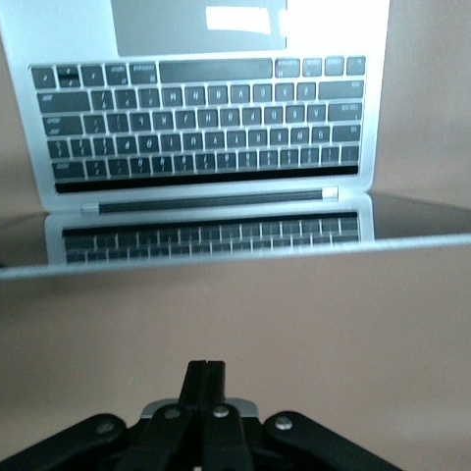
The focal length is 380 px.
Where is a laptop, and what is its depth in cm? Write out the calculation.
Location: (170, 112)
Opposite edges: (22, 117), (378, 117)
Apparent size = 378 − 22 = 356 px
Real size ≈ 30.2 cm
Distance = focal length × real size / apparent size = 380 × 30.2 / 356 = 32.2 cm
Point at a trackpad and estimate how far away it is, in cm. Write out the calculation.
Location: (150, 26)
Opposite edges: (115, 27), (280, 27)
Apparent size = 280 − 115 = 165 px
Real size ≈ 12.9 cm
Distance = focal length × real size / apparent size = 380 × 12.9 / 165 = 29.7 cm
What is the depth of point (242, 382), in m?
0.434
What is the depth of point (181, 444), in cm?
10.3
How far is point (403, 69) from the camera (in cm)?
32.8
